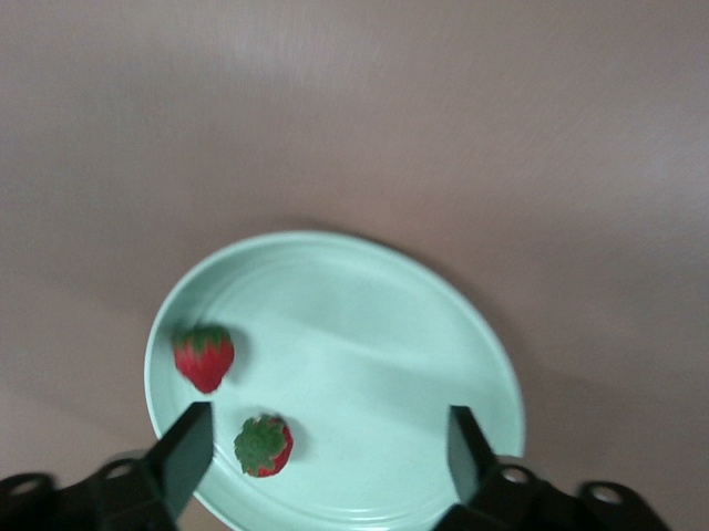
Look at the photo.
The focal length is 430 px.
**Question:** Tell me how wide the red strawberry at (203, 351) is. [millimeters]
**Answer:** 30 mm

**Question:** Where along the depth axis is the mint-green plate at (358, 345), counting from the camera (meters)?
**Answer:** 0.227 m

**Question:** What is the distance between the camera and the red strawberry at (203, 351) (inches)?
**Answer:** 9.0 in

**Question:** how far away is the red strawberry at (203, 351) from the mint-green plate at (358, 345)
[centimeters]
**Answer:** 8.3 cm

